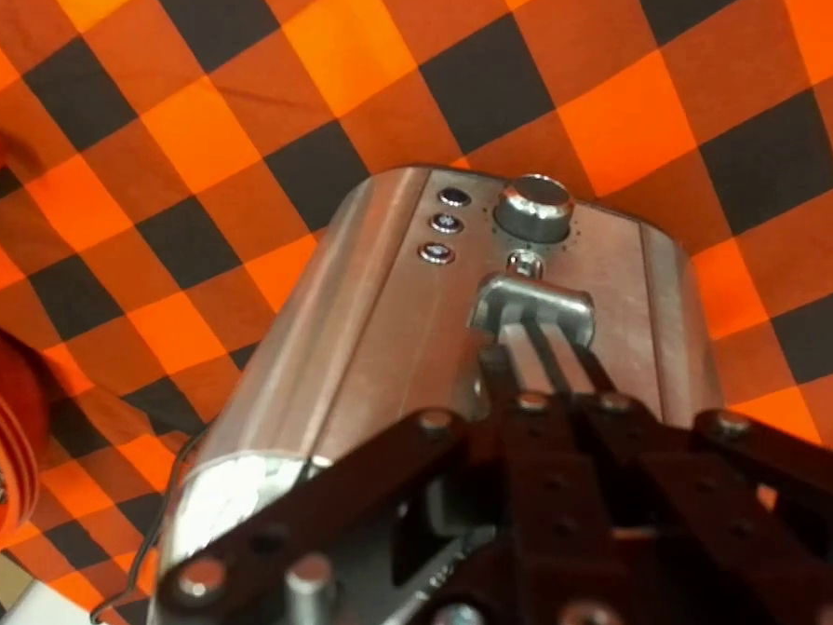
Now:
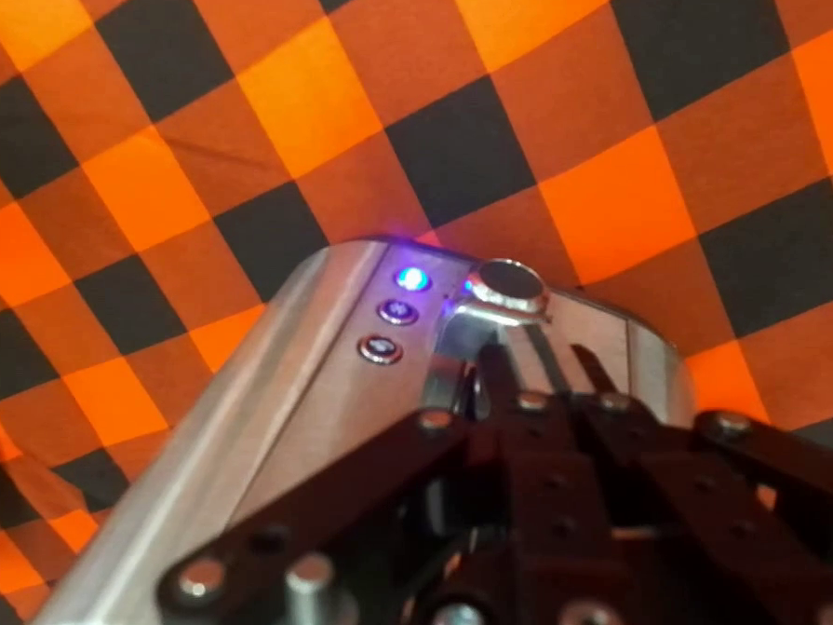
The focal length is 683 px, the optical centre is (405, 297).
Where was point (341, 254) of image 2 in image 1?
[383, 184]
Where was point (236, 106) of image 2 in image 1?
[283, 54]
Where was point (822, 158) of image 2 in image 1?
[805, 71]
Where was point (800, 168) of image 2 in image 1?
[786, 80]
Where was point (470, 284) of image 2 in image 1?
[506, 197]
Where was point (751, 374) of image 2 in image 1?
[747, 267]
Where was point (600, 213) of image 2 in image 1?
[613, 132]
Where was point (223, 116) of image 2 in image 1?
[271, 64]
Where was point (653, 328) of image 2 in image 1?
[663, 229]
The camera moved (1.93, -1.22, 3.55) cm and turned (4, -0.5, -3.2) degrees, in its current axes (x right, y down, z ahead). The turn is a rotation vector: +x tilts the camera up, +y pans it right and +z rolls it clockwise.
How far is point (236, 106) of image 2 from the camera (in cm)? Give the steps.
In image 1: (283, 54)
Lens distortion: small
With the camera's turn undone = (283, 54) rotated by (-4, 0.5, 3.2) degrees = (304, 101)
Disparity in x = 304 - 236 = 68 px
Pixels from centre = 304 - 405 = -101 px
Depth = (focal length * move right - pixels from centre * move ahead) / disparity = (683 * 1.93 - (-101) * 3.55) / 68 = (1318.19 - (-358.55)) / 68 = 1676.74 / 68 = 24.7 cm
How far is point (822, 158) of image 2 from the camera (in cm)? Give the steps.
In image 1: (805, 71)
Lens distortion: small
With the camera's turn undone = (805, 71) rotated by (-4, 0.5, 3.2) degrees = (816, 144)
Disparity in y = 144 - 158 = -14 px
Pixels from centre = 144 - 297 = -153 px
Depth = (focal length * move down - pixels from centre * move ahead) / disparity = (683 * (-1.22) - (-153) * 3.55) / (-14) = (-833.26 - (-543.15)) / (-14) = -290.11 / (-14) = 20.7 cm
